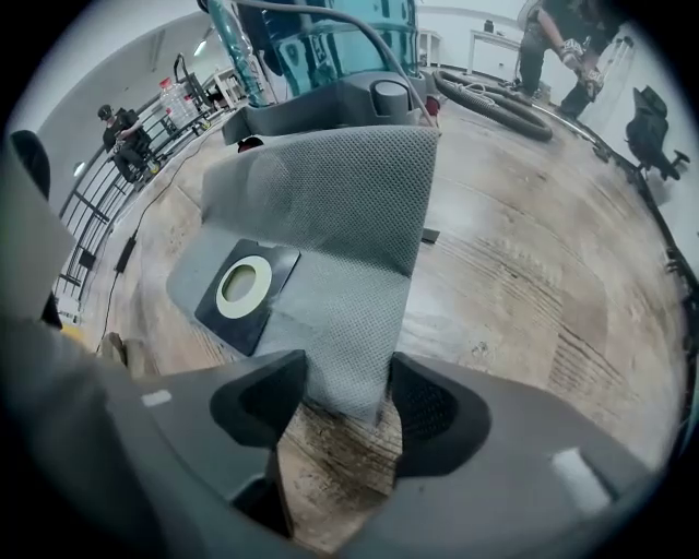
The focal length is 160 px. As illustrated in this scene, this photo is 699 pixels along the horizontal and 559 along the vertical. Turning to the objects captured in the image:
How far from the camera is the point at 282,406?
73mm

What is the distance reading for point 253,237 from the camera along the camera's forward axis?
18.9 cm

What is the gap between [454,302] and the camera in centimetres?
13.3

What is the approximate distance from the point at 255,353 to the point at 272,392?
0.279ft

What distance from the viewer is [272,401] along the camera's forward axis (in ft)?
0.22

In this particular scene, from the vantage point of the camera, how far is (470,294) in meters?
0.13

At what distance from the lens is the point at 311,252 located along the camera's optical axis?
0.16 m

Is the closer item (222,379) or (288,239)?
(222,379)

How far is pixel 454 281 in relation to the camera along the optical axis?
0.14 m

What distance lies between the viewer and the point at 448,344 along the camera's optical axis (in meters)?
0.12

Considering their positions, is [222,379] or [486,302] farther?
[486,302]

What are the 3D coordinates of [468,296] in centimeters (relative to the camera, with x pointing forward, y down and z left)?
(13.3, 2.0, -10.8)

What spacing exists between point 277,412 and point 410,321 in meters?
0.12

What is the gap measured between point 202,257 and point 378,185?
0.24 metres

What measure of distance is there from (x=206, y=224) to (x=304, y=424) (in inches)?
12.34

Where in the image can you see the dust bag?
(327, 209)

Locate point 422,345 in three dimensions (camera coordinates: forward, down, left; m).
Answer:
(0.124, 0.059, -0.059)
